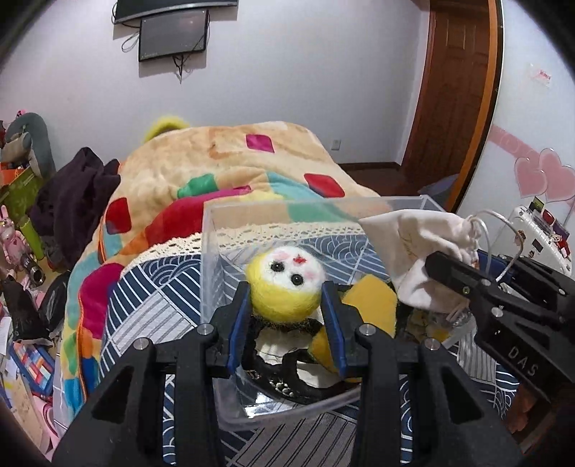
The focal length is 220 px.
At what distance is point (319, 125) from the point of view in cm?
152.9

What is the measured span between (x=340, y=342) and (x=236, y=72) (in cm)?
145.4

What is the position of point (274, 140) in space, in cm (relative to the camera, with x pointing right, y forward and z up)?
(-4.5, 66.1, 29.1)

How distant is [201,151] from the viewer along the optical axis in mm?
554

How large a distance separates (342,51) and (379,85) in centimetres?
47.8

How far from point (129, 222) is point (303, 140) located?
0.593 metres

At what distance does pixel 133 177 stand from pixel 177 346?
573 mm

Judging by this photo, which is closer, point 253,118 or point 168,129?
point 168,129

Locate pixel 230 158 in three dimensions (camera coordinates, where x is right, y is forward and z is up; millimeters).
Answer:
(-147, 533, 190)

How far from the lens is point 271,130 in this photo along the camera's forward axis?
27.10 inches

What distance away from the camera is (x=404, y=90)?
155.5 cm

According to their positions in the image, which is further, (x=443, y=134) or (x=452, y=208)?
(x=443, y=134)

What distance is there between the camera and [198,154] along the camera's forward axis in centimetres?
54.8

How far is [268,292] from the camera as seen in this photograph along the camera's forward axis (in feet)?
0.361

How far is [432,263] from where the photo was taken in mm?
121

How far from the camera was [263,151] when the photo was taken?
60.8cm

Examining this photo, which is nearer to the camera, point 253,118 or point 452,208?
point 452,208

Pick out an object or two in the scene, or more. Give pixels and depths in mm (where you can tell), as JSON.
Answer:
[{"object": "yellow sponge", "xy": [370, 303], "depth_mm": 121}, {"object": "yellow felt doll", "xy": [284, 283], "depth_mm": 111}, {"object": "clear plastic box", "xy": [208, 258]}, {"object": "dark garment", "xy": [72, 194]}, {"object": "colourful fleece blanket", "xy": [215, 169], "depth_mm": 494}]
